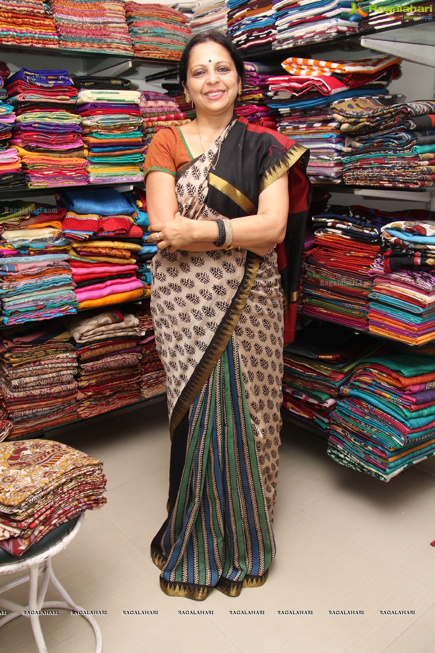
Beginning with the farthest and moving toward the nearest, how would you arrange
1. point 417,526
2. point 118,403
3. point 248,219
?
point 118,403 > point 417,526 > point 248,219

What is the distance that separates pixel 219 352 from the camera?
184 centimetres

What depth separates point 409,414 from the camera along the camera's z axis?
2.09 meters

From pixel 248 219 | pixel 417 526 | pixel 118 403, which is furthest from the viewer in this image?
pixel 118 403

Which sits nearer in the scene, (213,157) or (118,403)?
(213,157)

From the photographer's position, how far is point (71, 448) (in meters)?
1.68

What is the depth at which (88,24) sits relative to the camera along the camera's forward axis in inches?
91.7

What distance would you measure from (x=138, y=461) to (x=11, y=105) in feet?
5.46

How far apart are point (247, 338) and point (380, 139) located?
0.90 m

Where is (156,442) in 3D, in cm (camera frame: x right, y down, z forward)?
(-32, 60, 287)

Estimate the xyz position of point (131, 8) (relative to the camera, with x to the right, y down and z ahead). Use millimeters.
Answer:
(-391, -1443, 2508)

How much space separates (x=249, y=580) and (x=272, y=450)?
0.45 metres

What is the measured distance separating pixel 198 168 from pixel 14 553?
1.22m

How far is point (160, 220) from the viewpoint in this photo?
175 cm

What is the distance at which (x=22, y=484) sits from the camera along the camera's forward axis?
1.45m

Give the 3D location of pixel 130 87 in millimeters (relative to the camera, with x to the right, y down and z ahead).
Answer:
(-397, -1094, 2527)

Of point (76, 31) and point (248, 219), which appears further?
point (76, 31)

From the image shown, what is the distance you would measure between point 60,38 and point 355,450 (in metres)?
2.06

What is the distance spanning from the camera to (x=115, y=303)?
8.41 feet

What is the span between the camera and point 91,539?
215cm

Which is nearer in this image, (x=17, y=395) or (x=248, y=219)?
(x=248, y=219)

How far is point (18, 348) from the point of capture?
2.38 m

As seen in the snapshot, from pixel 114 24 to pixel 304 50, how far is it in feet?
2.81
